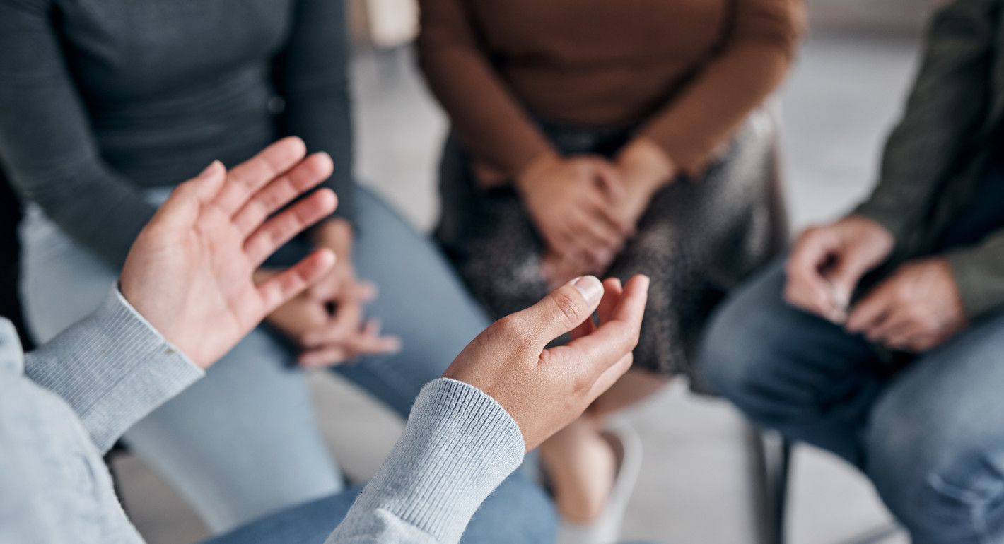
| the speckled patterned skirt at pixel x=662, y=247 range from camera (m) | 1.27 |
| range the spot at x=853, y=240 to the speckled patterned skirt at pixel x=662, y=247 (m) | 0.21 |
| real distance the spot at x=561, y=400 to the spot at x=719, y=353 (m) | 0.52 |
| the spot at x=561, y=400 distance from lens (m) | 0.77 |
